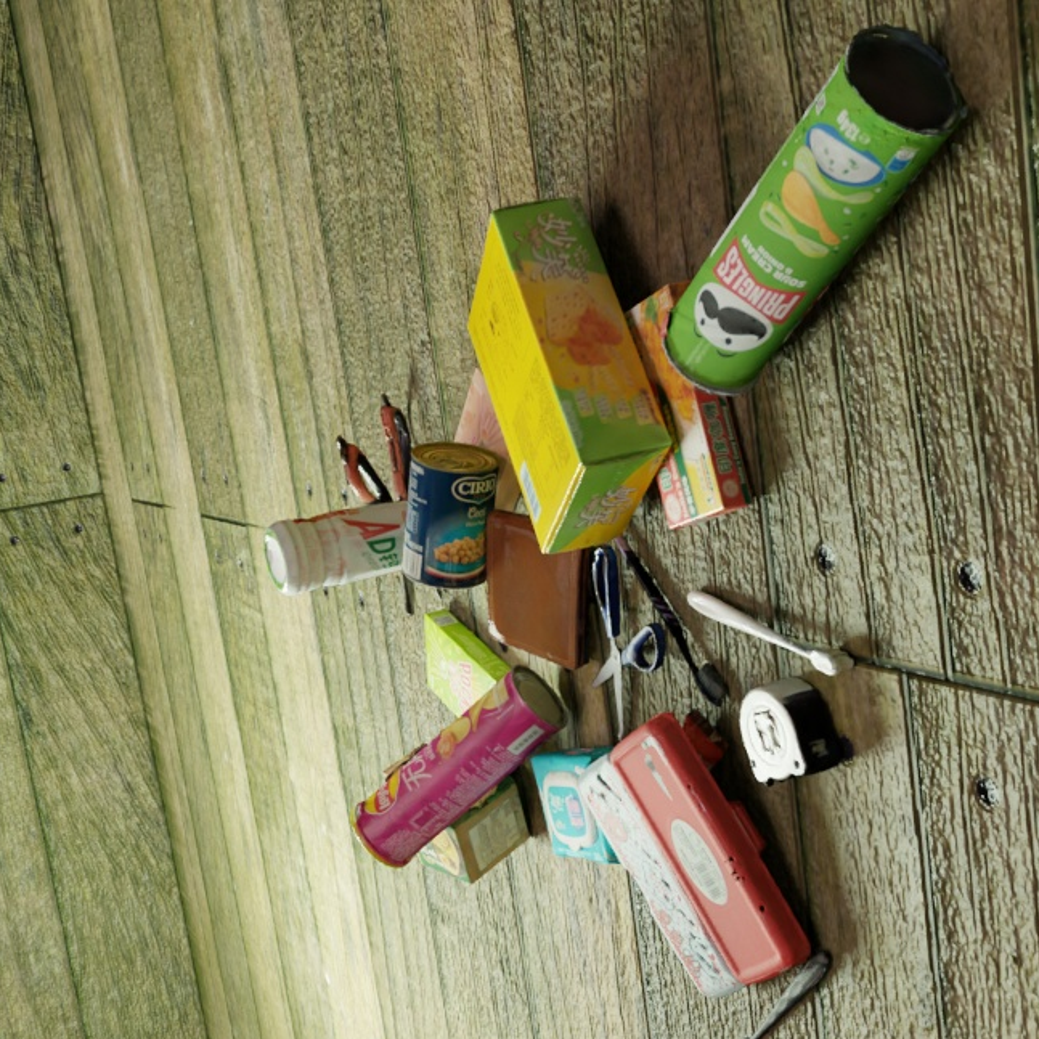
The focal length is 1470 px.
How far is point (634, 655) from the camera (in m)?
1.156
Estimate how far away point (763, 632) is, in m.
0.983
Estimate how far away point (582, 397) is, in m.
1.038
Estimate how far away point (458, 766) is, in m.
1.271
